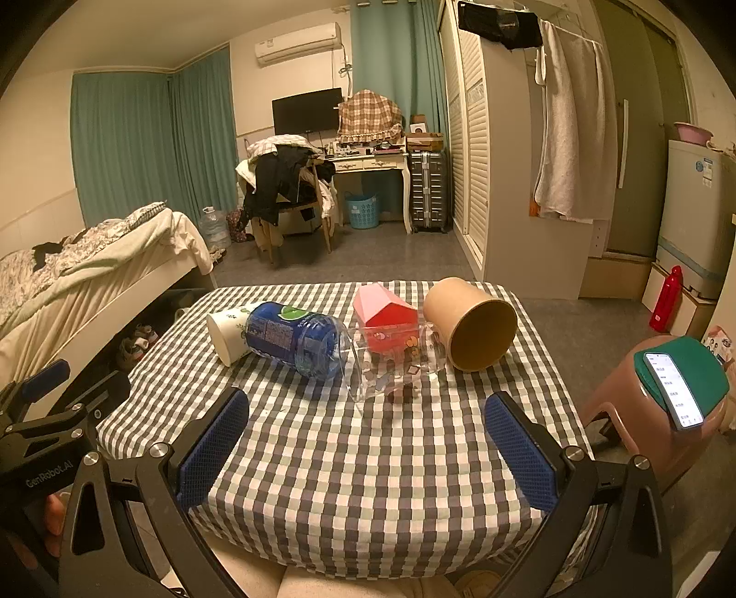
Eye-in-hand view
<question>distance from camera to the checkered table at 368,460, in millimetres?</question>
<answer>213</answer>
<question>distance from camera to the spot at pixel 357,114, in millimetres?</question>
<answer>2167</answer>
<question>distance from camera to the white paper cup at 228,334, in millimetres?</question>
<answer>298</answer>
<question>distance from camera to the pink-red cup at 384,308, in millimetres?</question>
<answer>301</answer>
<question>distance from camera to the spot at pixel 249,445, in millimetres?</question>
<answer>226</answer>
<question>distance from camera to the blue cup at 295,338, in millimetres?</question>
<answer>273</answer>
